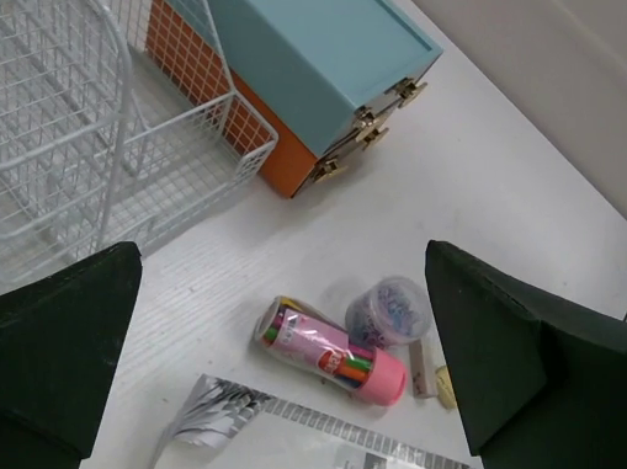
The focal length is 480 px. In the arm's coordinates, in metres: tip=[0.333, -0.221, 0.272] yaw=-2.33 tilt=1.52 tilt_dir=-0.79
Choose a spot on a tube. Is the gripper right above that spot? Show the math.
Tube: at (331, 352)
Going straight down, the gripper lands at: (156, 418)
Offset right in the picture ~ 0.124 m
Offset up in the picture ~ 0.050 m
Picture right, in the arm's axes = (cos(yaw), sin(yaw)) = (cos(-2.33), sin(-2.33)) = (-0.688, -0.725)
Picture up, in the arm's axes = (-sin(yaw), cos(yaw)) = (0.725, -0.688)
Move = offset right * picture right + offset up * picture up = 0.124 * (-0.688, -0.725) + 0.050 * (0.725, -0.688) = (-0.049, -0.124) m
Target = tip + move = (0.333, -0.221) + (-0.049, -0.124) = (0.284, -0.345) m
Distance to move = sqrt((-0.049)**2 + (-0.124)**2) = 0.133 m
Lined up (within 0.02 m)? 0.133 >= 0.02, so no
